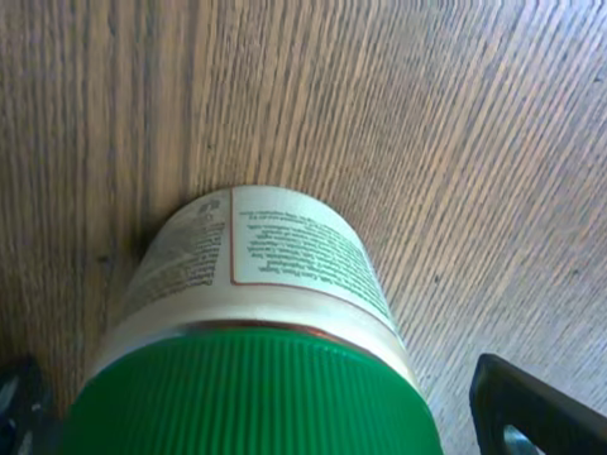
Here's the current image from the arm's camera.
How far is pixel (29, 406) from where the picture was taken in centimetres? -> 7.5 cm
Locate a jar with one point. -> (266, 272)
